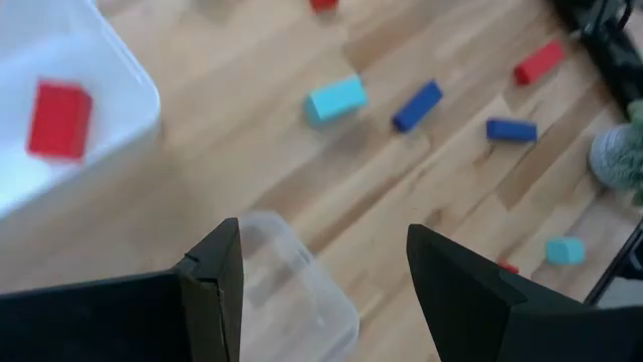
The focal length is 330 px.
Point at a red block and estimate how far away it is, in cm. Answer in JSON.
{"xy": [60, 119], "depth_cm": 25.7}
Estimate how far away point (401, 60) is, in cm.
39.9
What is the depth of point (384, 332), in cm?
36.3
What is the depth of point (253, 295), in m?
0.32
